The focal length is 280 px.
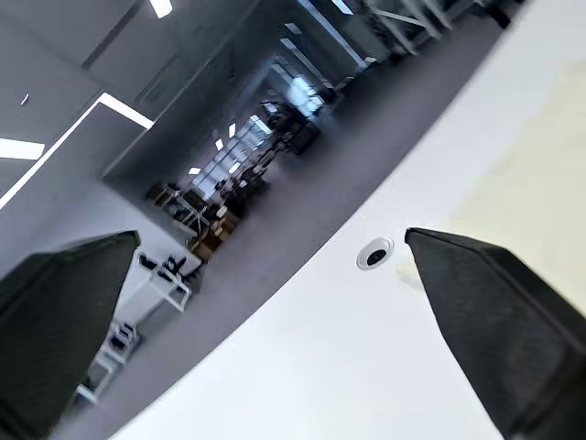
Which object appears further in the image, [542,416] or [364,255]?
[364,255]

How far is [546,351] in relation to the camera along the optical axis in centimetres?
4.4

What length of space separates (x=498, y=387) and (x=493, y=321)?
0.013 m

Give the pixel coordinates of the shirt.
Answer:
(540, 156)

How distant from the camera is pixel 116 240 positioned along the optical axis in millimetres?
82

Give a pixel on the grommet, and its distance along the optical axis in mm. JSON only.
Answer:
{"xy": [374, 255], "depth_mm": 475}

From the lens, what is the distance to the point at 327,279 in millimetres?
524

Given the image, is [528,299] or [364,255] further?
[364,255]

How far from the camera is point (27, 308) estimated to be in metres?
0.051

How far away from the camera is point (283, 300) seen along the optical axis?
59.1cm

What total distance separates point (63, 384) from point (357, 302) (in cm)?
38.2

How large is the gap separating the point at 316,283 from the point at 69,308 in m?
0.496

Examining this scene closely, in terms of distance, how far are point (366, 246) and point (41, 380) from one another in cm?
49.9

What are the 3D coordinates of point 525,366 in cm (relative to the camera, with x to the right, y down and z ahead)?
(4.1, 2.4, 4.9)

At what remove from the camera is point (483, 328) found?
6.1cm

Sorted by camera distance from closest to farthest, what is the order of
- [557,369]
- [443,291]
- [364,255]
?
[557,369] < [443,291] < [364,255]

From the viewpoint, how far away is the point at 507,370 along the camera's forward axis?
0.054 meters

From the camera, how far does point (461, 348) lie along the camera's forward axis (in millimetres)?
71

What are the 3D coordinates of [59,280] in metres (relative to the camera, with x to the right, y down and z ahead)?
(-0.049, 0.010, 0.059)
